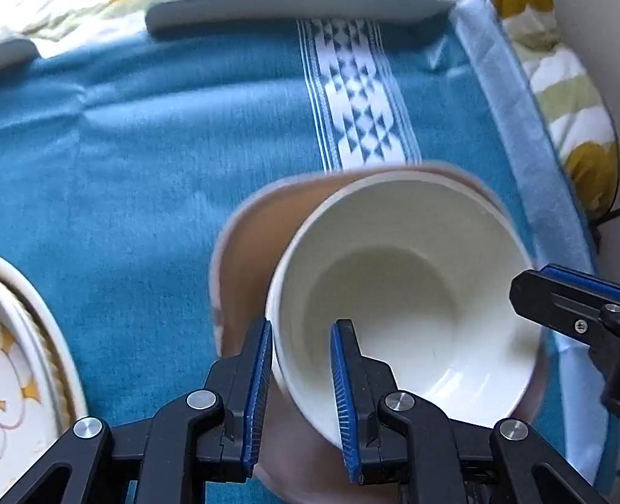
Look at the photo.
Input: The spot at (553, 319) closer than the spot at (493, 155)? True or false?
Output: true
Input: What's the camera's distance to the spot at (143, 102)? In mm, please. Number only.
Output: 233
Input: How far apart, point to point, are the spot at (195, 325) and the spot at (507, 399)? In mm, please. Number only.
Output: 158
Input: Give the range difference of the spot at (195, 325) relative to the spot at (507, 399). In mm, please. Number only.
Output: 76
Input: The spot at (507, 204) or the spot at (507, 355): which one is nearer the camera?
Output: spot at (507, 355)
Input: Estimate how far the spot at (553, 319) lies from the spot at (493, 155) in the physical scene. In mm, please. Number only.
Output: 178
